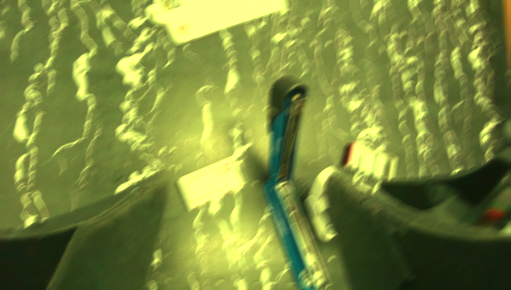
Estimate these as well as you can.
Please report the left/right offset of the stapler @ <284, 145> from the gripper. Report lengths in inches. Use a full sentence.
The lateral shift required before the jaws line up with the stapler @ <284, 145> is 1.4 inches to the right.

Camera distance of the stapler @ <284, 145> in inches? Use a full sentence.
The distance from the camera to the stapler @ <284, 145> comes out to 10.5 inches.

